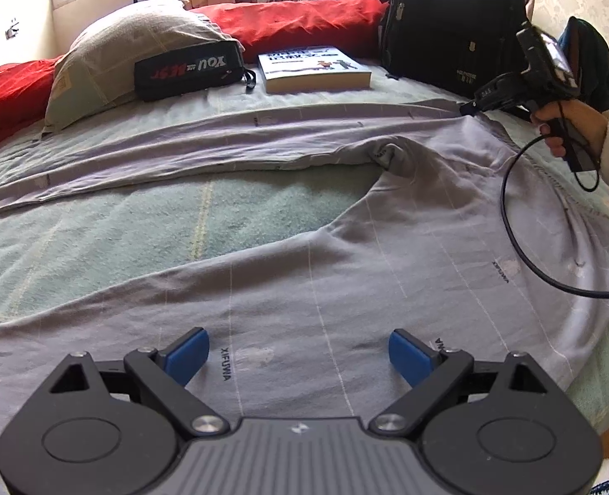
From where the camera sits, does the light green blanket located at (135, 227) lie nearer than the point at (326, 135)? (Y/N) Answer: Y
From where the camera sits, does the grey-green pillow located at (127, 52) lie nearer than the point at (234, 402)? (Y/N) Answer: N
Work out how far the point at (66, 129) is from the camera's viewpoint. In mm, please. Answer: ~445 mm
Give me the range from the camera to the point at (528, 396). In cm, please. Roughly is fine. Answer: ~6 cm
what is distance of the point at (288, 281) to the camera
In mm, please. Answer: ~189 mm
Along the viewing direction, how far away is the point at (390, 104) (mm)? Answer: ~381 mm
